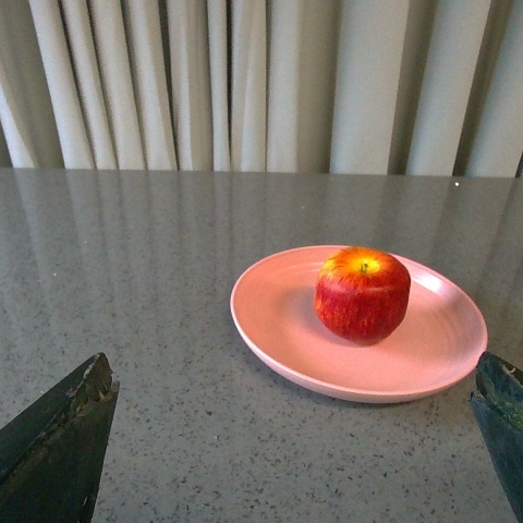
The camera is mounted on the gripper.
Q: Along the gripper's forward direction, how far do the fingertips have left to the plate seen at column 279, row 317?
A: around 0.219 m
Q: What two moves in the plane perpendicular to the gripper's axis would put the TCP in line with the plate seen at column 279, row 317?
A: 0.019 m right, 0.151 m down
